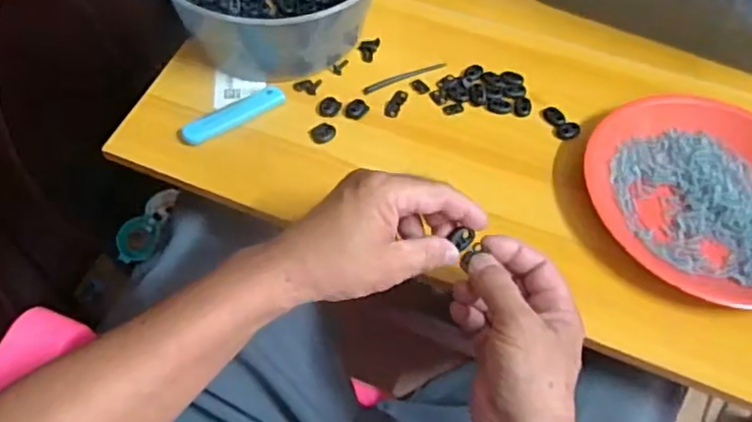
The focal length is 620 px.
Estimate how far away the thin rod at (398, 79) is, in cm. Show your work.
Edge pixels: (361, 91), (444, 63)
Actual size ≈ 8.5 cm
Apparent size = √((444 − 361)² + (91 − 63)²) = 88 px
Depth = focal length × actual size ÷ apparent size = 620 × 8.5 ÷ 88 = 59.9 cm
